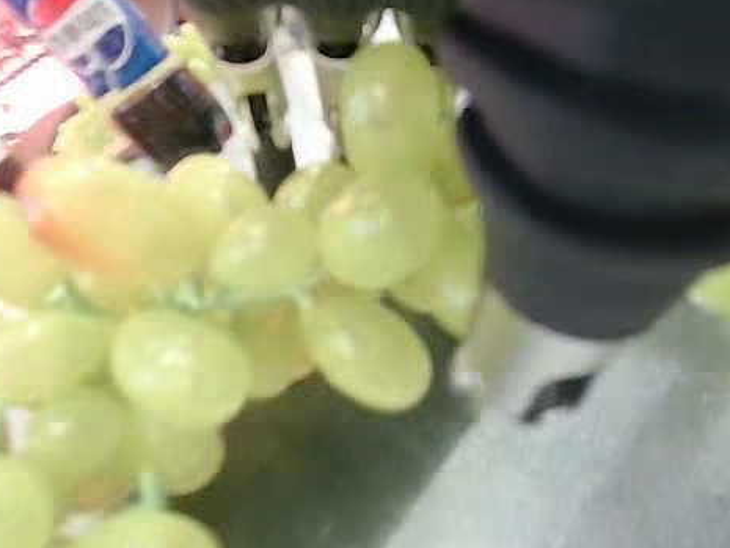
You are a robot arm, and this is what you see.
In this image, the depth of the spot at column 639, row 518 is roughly 11.4 centimetres.
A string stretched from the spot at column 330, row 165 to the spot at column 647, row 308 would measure 8.0 centimetres.
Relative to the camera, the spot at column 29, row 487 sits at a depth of 8.8 centimetres.
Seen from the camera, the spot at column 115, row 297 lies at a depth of 9.9 centimetres.
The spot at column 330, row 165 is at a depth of 11.8 centimetres.
